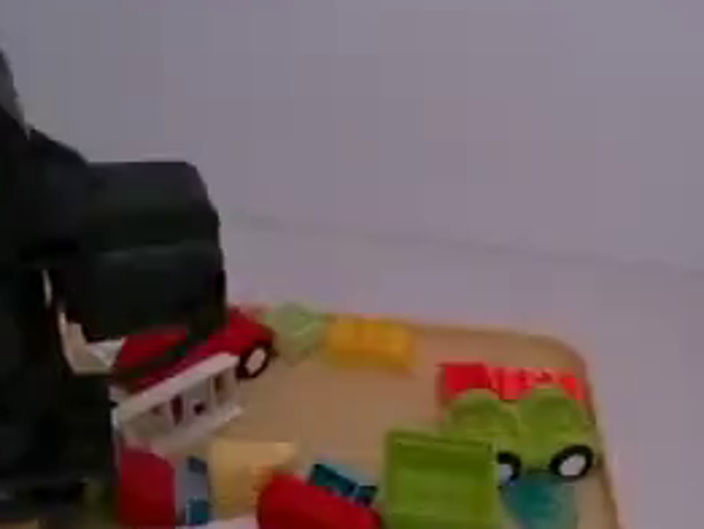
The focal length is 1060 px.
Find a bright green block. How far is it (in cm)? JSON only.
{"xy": [438, 487], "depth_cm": 59.7}
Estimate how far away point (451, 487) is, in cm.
59.8
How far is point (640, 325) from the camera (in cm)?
80.7
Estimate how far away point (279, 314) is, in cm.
71.5
